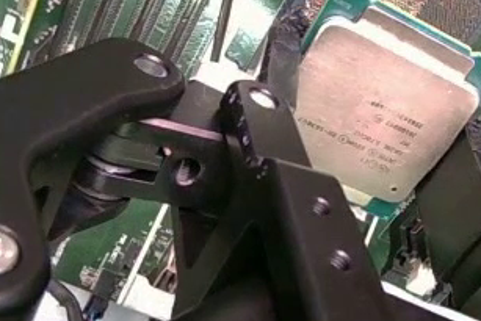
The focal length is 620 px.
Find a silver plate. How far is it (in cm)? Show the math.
Position in the image: (384, 97)
Edges: (301, 63), (450, 145)
Span in pixels = √((450 − 301)² + (145 − 63)²) = 170 px
True span ≈ 4.1 cm
Depth = focal length × true span ÷ span in pixels = 620 × 4.1 ÷ 170 = 15.0 cm
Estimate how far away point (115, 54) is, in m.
0.104
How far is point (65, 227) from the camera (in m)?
0.098
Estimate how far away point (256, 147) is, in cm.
9.8
